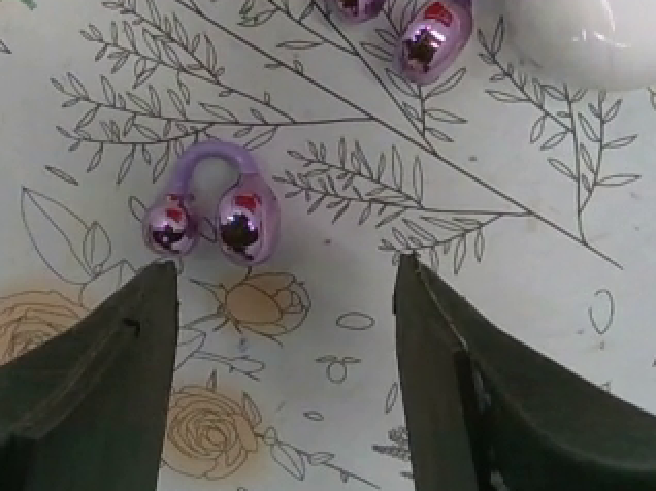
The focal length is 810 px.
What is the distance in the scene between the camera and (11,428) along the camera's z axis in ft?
0.25

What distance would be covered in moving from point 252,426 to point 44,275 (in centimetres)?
6.2

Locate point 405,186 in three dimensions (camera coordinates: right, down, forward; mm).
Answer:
(16, -13, 175)

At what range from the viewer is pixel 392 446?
0.20 m

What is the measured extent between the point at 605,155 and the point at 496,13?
3.8 centimetres

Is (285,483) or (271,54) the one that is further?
(285,483)

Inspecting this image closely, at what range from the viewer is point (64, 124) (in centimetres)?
17.2

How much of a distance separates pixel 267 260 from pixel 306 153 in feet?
0.09

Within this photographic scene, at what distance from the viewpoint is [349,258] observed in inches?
7.18

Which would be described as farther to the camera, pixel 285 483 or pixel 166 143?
pixel 285 483

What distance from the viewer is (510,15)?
148 millimetres

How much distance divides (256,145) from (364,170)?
0.077ft

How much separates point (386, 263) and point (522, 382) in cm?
9.1

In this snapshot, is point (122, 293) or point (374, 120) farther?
point (374, 120)

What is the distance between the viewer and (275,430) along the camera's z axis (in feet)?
0.66

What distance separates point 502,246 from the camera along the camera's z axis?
0.18m

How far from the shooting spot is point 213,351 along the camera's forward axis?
193 mm

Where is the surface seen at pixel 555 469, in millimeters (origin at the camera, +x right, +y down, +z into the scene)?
(17, 17, 62)

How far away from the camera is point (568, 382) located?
3.70 inches

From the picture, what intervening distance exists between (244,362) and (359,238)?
0.04 m

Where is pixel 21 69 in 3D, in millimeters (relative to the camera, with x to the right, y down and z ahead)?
(-65, -37, 167)

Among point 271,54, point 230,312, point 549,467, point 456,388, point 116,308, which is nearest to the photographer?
point 549,467

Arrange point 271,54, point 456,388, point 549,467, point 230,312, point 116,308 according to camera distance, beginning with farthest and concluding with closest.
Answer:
point 230,312 → point 271,54 → point 116,308 → point 456,388 → point 549,467
